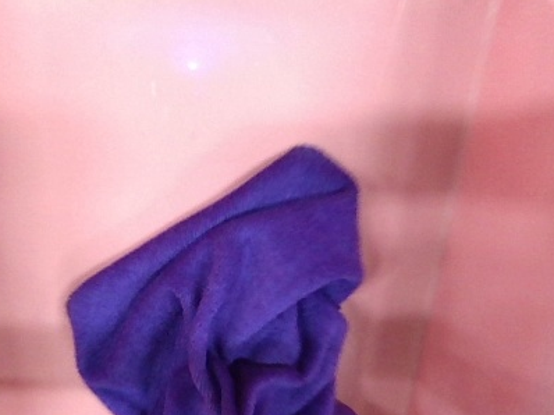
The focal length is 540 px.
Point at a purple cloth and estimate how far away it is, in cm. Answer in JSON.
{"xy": [210, 330], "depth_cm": 22.3}
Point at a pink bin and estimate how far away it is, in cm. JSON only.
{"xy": [18, 113], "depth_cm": 20.7}
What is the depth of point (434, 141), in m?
0.23
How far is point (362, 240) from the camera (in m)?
0.24
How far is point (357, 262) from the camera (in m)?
0.22
